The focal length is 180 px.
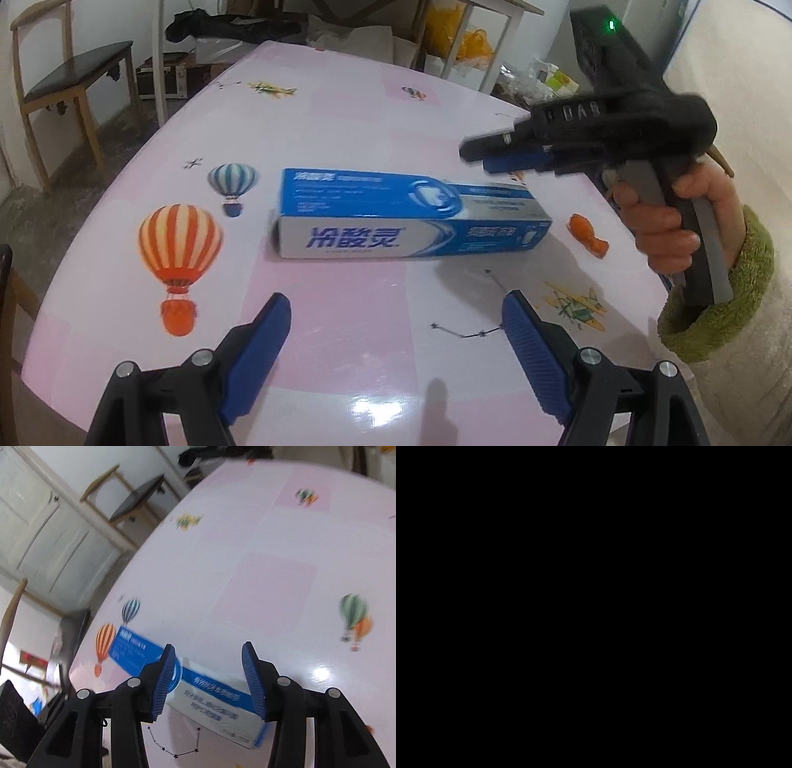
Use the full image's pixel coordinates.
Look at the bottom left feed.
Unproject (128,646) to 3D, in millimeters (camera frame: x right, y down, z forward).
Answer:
(-81, 46, 193)

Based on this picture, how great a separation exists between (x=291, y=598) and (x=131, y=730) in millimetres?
170

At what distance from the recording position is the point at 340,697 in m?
0.054

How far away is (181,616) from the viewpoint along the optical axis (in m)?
0.218

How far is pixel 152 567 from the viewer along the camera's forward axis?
29.8 centimetres

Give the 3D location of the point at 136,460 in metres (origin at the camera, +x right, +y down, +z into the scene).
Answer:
(-0.488, -1.106, 0.956)

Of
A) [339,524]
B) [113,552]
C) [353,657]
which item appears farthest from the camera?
[113,552]

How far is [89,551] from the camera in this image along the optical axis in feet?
4.227

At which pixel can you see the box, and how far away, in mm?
[209,699], 122 mm

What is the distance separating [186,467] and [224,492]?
2.533 ft

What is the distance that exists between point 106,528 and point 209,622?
143.6cm

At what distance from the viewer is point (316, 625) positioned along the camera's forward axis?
0.136 metres

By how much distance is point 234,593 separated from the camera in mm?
196

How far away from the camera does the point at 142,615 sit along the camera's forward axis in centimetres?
25.6

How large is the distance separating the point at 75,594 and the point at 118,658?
5.057 feet

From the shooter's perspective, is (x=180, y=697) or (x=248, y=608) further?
(x=248, y=608)

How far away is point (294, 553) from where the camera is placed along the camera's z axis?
180 millimetres

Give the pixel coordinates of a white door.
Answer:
(35, 529)

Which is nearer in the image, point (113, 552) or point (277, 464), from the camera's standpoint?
point (277, 464)
